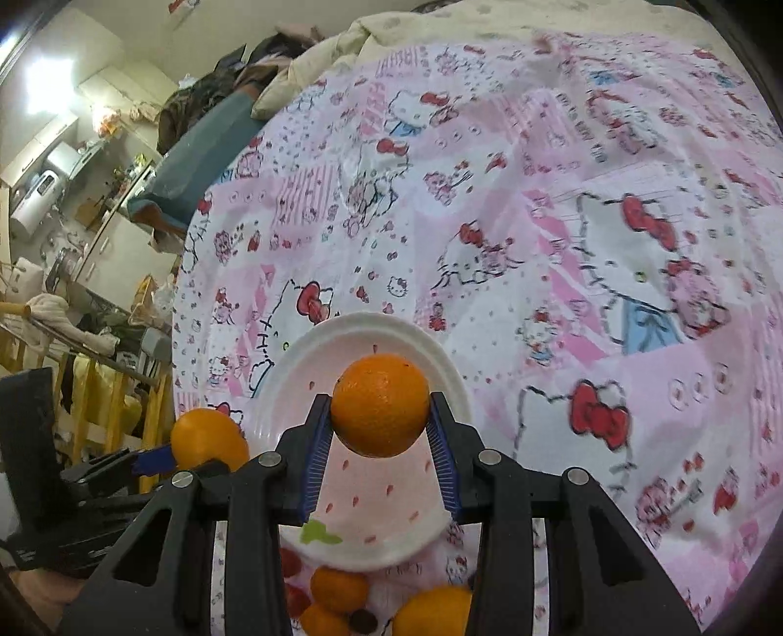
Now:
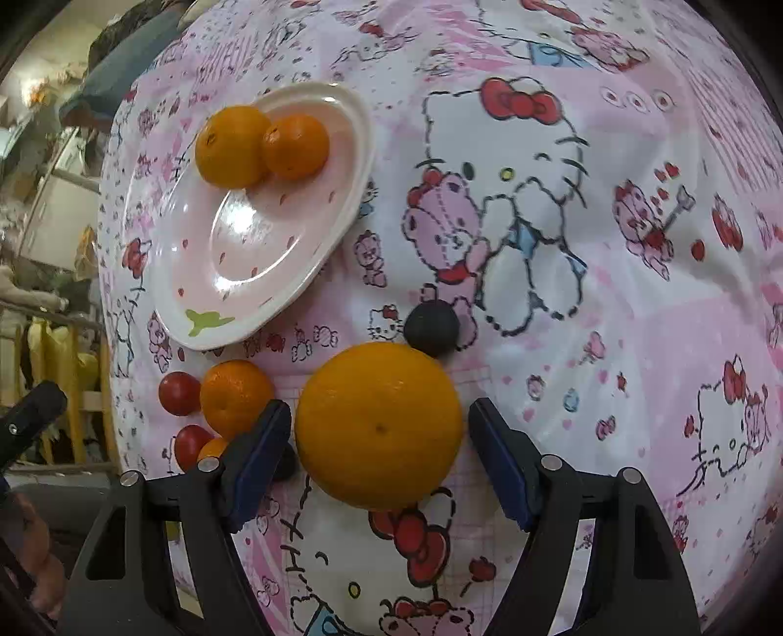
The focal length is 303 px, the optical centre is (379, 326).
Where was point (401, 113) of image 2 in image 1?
[499, 392]
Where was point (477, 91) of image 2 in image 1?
[569, 399]
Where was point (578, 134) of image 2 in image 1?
[632, 459]
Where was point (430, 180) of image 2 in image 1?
hidden
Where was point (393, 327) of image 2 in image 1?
[462, 573]
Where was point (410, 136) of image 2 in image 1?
[503, 434]
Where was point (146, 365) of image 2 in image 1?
hidden
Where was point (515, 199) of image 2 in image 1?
hidden
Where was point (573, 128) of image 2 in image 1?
[631, 454]
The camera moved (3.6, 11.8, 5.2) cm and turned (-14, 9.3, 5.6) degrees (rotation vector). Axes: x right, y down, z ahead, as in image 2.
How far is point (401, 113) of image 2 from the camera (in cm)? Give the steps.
Match in image 1: (499, 392)
Lens distortion: too large to triangulate
Depth by eye: about 14.4 cm
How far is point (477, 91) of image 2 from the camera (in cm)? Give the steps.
Match in image 1: (569, 399)
Lens distortion: too large to triangulate
Depth by eye: about 11.9 cm
